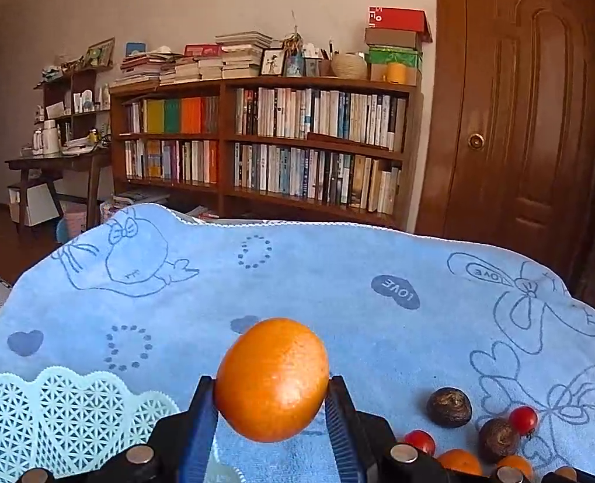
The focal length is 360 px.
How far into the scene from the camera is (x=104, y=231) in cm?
37.8

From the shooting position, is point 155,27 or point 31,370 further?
point 155,27

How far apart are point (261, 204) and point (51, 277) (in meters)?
1.357

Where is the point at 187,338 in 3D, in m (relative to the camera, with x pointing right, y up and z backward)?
(-0.109, -0.094, -0.335)

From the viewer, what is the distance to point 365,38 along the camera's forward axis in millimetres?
1249

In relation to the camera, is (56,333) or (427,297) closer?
(56,333)

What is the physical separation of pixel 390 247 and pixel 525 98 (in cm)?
117.3

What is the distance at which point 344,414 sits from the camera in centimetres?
9.0

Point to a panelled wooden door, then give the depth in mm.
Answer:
[524,102], 1183 mm

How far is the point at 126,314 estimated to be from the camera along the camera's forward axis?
0.346 m

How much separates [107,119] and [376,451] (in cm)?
258.8

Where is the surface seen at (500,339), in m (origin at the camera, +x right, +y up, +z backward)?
(0.250, -0.109, -0.377)

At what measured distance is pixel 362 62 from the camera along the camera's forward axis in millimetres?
1264

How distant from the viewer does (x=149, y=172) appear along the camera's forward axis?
1875 mm

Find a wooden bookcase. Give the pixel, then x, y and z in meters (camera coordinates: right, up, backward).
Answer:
(267, 143), at (-0.128, 0.438, -1.550)

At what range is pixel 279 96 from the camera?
1459mm

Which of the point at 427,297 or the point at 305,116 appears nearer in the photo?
the point at 427,297

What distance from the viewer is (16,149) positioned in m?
2.884

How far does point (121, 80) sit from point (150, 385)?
197.3 cm
